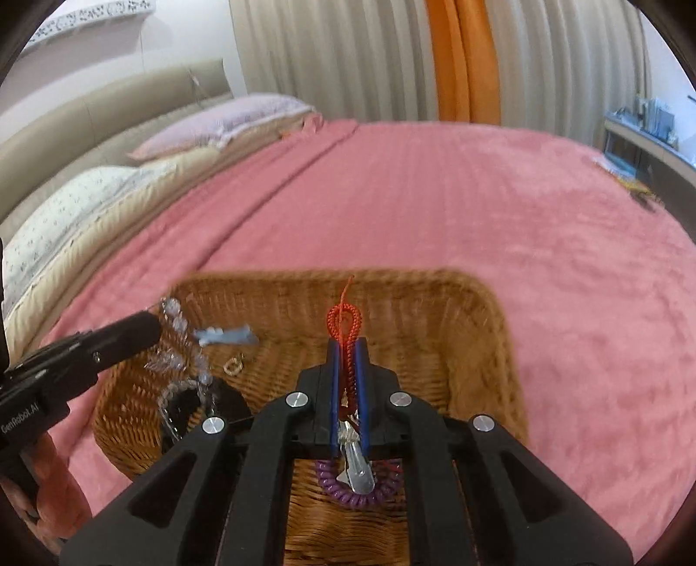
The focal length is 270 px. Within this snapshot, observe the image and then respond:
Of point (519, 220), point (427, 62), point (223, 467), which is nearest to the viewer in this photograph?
point (223, 467)

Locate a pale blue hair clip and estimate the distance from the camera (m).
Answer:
(225, 337), 0.230 m

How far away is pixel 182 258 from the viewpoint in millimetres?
359

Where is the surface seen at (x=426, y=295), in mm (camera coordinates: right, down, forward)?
(56, 9, 184)

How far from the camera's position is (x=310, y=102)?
1.586m

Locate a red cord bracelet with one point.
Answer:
[344,321]

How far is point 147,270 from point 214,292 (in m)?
0.251

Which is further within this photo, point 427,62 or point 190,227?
point 427,62

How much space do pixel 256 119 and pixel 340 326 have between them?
90.7 cm

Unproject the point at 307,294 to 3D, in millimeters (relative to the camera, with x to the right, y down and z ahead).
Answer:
(-31, 9, 207)

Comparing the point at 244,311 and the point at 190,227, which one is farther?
the point at 190,227

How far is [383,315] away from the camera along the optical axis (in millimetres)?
198

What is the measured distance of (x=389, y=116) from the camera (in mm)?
1512

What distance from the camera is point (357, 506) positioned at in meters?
0.115

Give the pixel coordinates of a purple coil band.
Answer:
(348, 492)

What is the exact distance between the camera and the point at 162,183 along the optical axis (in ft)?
1.508

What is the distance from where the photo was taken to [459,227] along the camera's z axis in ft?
1.067

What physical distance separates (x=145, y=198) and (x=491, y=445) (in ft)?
2.078

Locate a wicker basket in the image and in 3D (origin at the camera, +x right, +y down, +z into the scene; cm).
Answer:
(478, 348), at (8.3, 4.1, 15.2)

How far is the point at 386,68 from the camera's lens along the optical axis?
1279 millimetres

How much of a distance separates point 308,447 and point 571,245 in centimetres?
38.1
